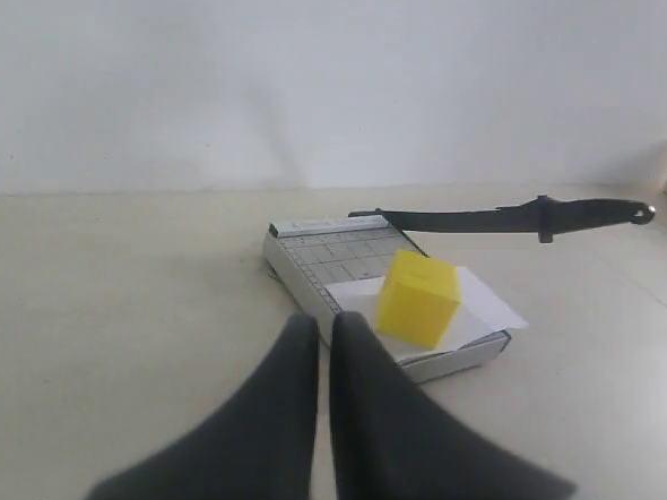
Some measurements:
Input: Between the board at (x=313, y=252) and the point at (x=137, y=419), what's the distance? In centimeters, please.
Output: 25.3 centimeters
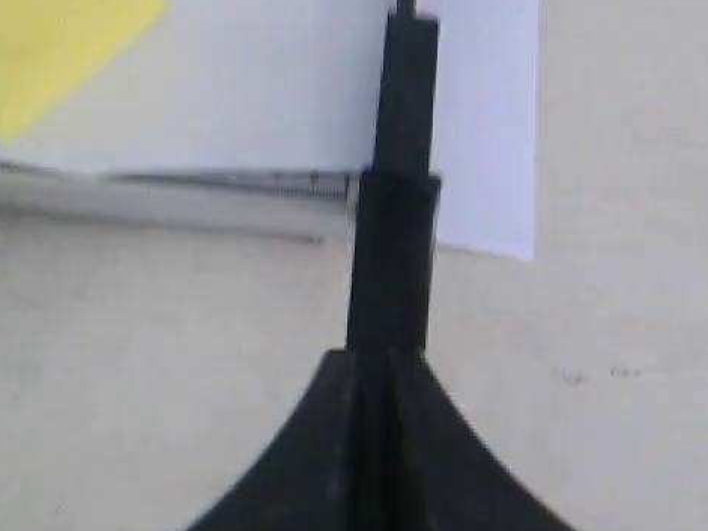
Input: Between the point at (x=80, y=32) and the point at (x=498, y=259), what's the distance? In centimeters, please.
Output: 14.2 centimeters
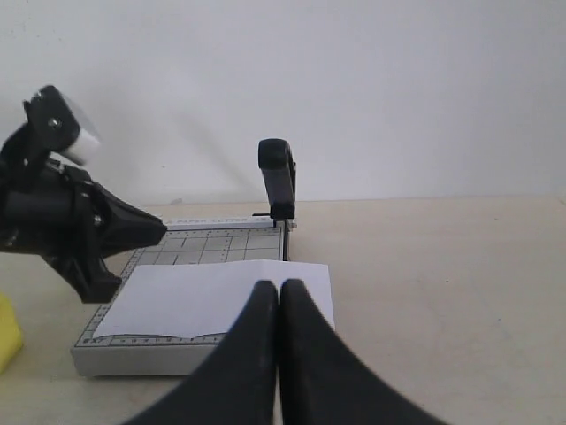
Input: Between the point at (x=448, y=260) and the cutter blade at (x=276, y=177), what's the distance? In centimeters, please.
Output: 33.5 centimeters
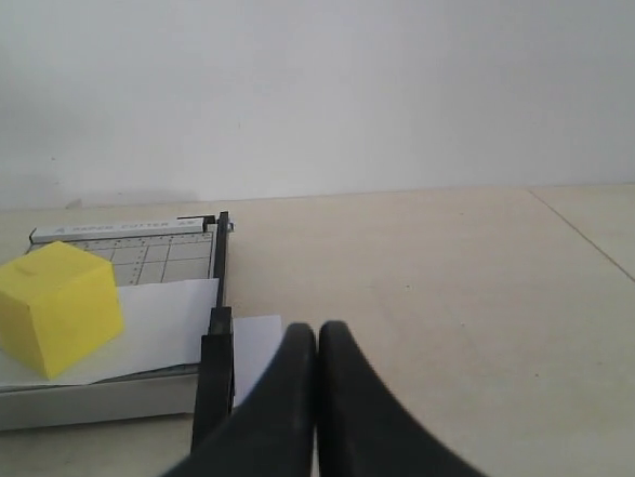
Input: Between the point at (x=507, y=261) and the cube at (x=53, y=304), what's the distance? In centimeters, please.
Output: 42.3 centimeters
